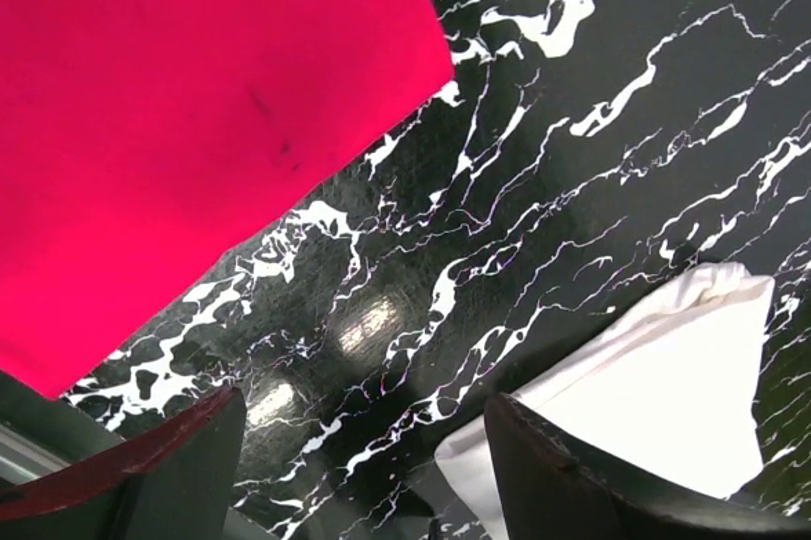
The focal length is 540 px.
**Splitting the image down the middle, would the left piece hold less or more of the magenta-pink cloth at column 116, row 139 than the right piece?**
more

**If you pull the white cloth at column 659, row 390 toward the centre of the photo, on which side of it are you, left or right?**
left

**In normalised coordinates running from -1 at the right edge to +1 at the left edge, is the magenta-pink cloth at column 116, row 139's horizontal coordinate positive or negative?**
positive

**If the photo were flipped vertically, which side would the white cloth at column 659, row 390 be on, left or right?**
right

